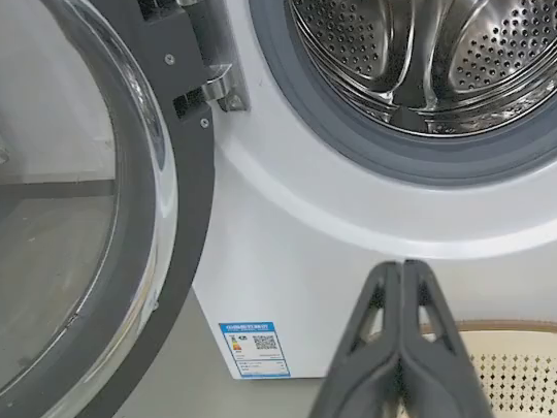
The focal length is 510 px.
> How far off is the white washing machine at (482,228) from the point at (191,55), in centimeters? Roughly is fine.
About 31 cm apart.
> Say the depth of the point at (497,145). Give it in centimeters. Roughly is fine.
It's roughly 46 cm from the lens.
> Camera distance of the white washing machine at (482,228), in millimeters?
I'd estimate 498 mm.
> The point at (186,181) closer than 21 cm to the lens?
no
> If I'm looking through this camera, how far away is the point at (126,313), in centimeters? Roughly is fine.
The point at (126,313) sits about 34 cm away.
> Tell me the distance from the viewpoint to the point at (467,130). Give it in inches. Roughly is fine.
It's roughly 19 in from the lens.
